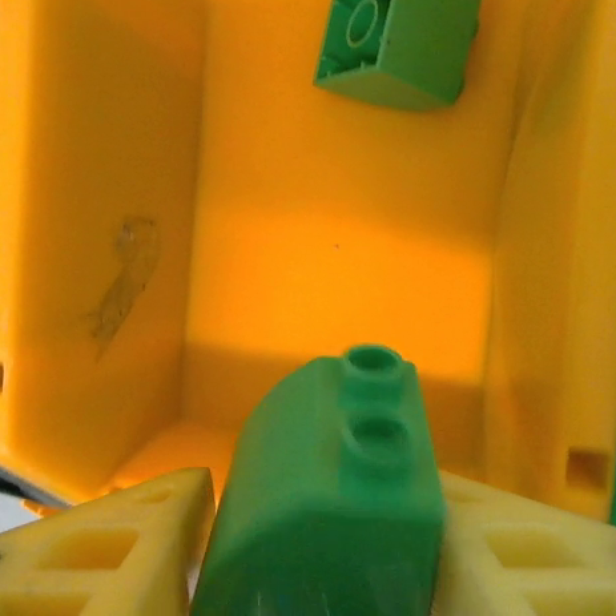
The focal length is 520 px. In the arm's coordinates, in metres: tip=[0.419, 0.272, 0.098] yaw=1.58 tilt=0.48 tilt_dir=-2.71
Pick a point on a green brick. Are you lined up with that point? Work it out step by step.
Green brick: pixel (326, 488)
Where the gripper would land: (308, 495)
Error right in the picture ≈ 0.007 m
Error up in the picture ≈ 0.012 m
Picture right, in the arm's axes = (cos(yaw), sin(yaw)) = (cos(1.58), sin(1.58)) = (-0.009, 1.000)
Picture up, in the arm's axes = (-sin(yaw), cos(yaw)) = (-1.000, -0.009)
Move = error right * picture right + error up * picture up = 0.007 * (-0.009, 1.000) + 0.012 * (-1.000, -0.009) = (-0.012, 0.007) m
Target = tip + move = (0.419, 0.272) + (-0.012, 0.007) = (0.407, 0.279) m
Length of the move = sqrt((-0.012)^2 + 0.007^2) = 0.014 m
Lined up (within 0.02 m)? 0.014 < 0.02, so yes
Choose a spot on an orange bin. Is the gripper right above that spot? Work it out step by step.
Orange bin: pixel (333, 270)
Where the gripper would land: (308, 495)
Error right in the picture ≈ -0.007 m (measured in the arm's xy plane; from this camera angle, the point appears right of the landing spot)
Error up in the picture ≈ 0.042 m
Picture right, in the arm's axes = (cos(yaw), sin(yaw)) = (cos(1.58), sin(1.58)) = (-0.009, 1.000)
Picture up, in the arm's axes = (-sin(yaw), cos(yaw)) = (-1.000, -0.009)
Move = error right * picture right + error up * picture up = -0.007 * (-0.009, 1.000) + 0.042 * (-1.000, -0.009) = (-0.042, -0.007) m
Target = tip + move = (0.419, 0.272) + (-0.042, -0.007) = (0.377, 0.265) m
Length of the move = sqrt((-0.042)^2 + (-0.007)^2) = 0.043 m
Lined up (within 0.02 m)? 0.043 >= 0.02, so no
